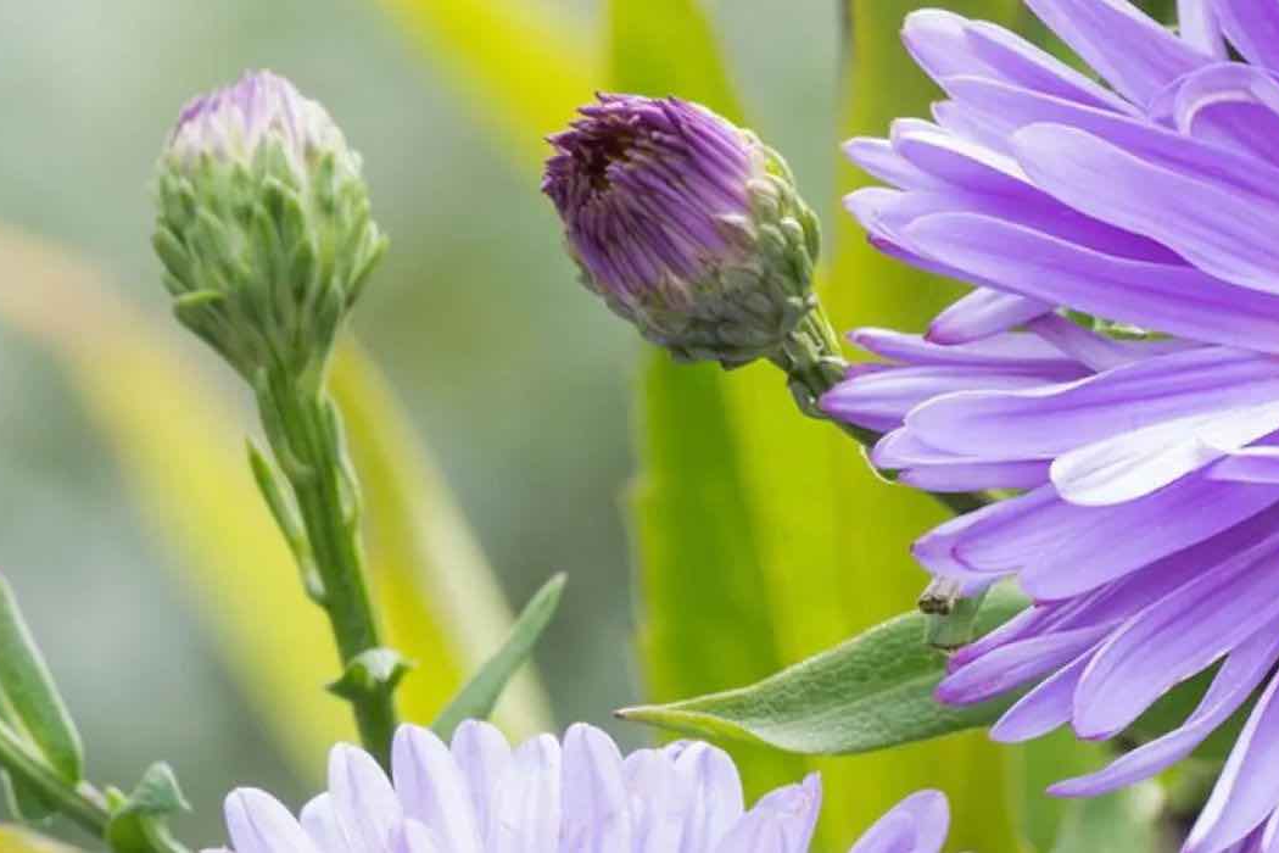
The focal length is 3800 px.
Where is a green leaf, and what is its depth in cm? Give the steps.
Pixel: (842, 692)
Opposite edges: (627, 717), (1027, 605)
Span in pixels = √((1027 - 627)² + (717 - 605)²) = 415 px
True span ≈ 1.3 cm
Distance = focal length · true span / span in pixels = 3800 · 1.3 / 415 = 11.9 cm
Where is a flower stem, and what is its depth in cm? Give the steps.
Pixel: (330, 541)
Opposite edges: (281, 371), (384, 760)
Span in pixels = √((384 - 281)² + (760 - 371)²) = 402 px
True span ≈ 1.4 cm
Distance = focal length · true span / span in pixels = 3800 · 1.4 / 402 = 13.2 cm
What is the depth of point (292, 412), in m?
0.13
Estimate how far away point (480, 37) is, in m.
0.19
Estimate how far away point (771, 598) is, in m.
0.16
